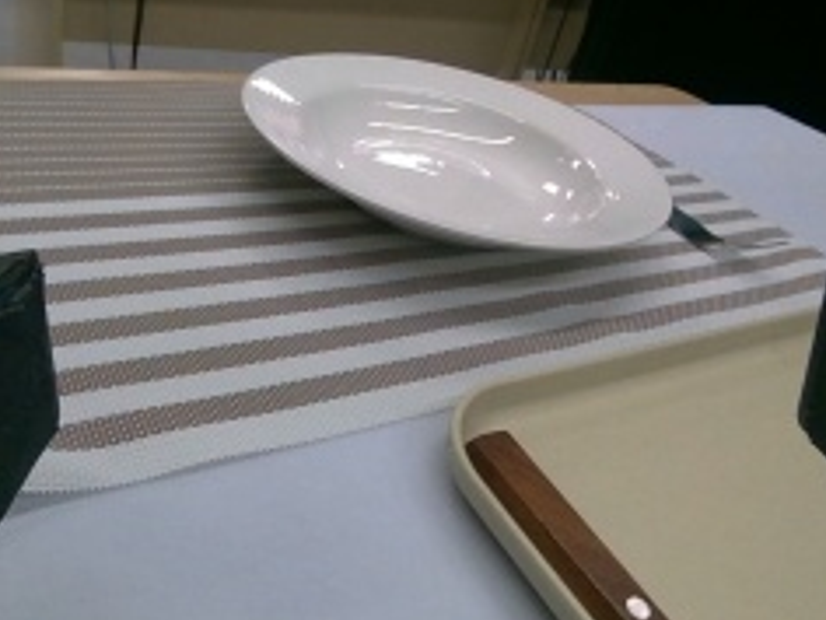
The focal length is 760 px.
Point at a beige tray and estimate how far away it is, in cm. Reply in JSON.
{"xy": [722, 492], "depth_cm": 24.0}
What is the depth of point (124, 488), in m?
0.197
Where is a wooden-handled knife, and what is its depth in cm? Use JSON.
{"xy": [593, 572], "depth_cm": 18.8}
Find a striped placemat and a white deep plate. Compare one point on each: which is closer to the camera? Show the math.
Striped placemat: pixel (183, 250), depth ~ 29.8 cm
White deep plate: pixel (453, 148), depth ~ 42.7 cm
Depths: 29.8 < 42.7
Closer: striped placemat
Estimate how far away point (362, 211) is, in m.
0.358
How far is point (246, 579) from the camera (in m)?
0.182
